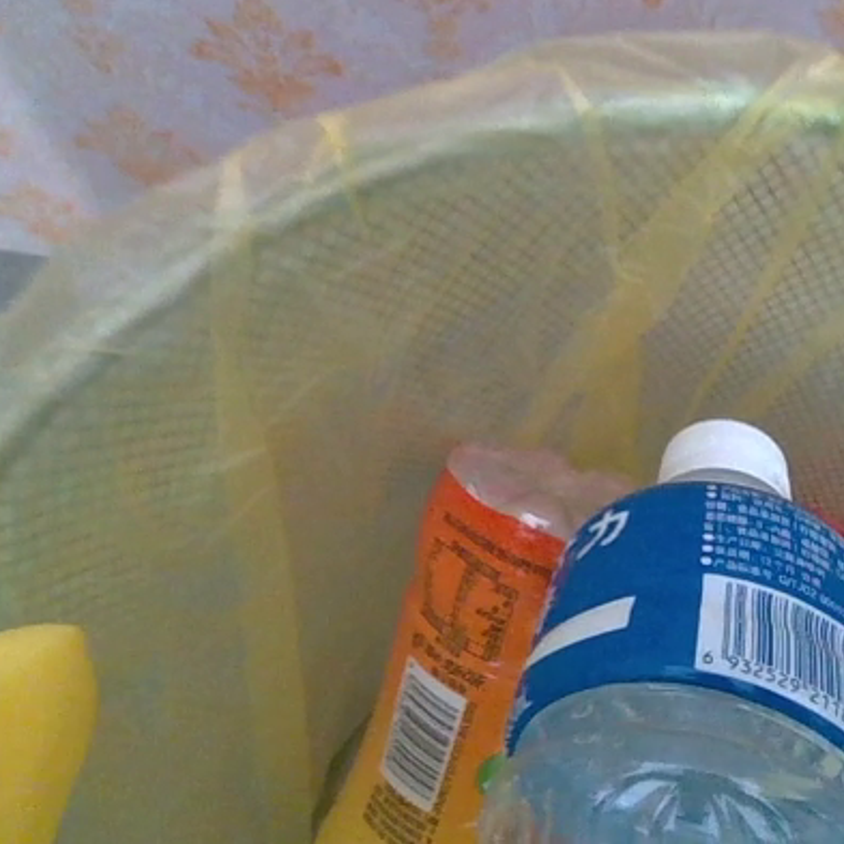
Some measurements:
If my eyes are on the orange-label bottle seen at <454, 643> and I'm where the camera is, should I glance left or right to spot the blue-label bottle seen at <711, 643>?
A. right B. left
A
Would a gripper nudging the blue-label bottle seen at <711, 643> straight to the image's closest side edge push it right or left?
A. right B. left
A
